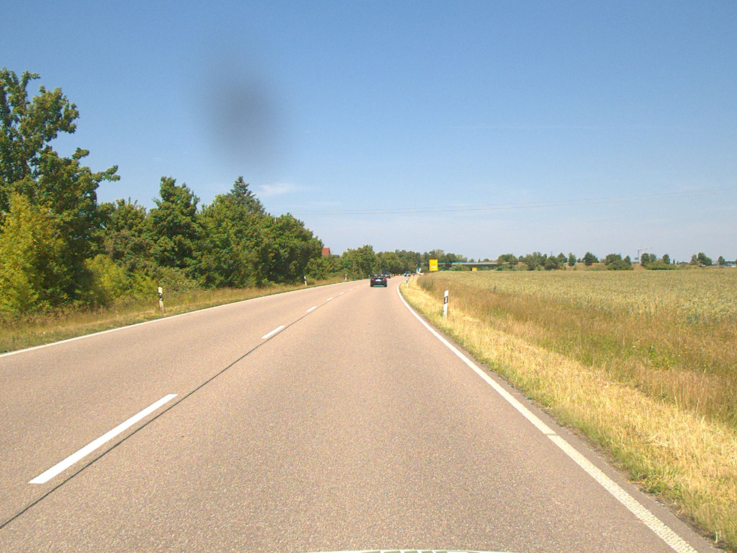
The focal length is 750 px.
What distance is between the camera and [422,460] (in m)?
6.15

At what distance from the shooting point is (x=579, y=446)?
6731 mm

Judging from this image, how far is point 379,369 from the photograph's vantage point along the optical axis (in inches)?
469

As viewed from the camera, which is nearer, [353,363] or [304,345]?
[353,363]

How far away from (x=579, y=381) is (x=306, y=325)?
11647 millimetres

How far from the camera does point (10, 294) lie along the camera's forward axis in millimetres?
23058

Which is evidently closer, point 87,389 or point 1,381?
point 87,389

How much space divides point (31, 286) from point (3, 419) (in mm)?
16678

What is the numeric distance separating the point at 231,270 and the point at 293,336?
39562 millimetres

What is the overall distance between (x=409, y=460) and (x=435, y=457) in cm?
31

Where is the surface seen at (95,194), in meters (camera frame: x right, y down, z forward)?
(-10.56, -3.03, 29.35)

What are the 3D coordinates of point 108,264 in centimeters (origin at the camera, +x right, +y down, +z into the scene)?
(-1129, -50, 3297)

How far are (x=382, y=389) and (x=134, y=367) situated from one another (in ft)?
14.0

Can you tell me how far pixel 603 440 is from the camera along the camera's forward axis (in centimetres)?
678

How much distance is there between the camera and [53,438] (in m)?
6.87

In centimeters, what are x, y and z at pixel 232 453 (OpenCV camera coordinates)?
(-116, 143, 644)

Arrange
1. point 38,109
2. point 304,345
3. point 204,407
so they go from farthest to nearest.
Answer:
point 38,109, point 304,345, point 204,407

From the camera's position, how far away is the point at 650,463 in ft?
19.0

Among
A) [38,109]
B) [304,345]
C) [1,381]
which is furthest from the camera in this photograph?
[38,109]

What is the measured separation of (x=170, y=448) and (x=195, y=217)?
42.4 metres

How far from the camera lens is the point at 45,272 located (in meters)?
25.3

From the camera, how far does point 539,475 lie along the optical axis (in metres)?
5.66

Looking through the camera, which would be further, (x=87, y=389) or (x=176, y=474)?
(x=87, y=389)
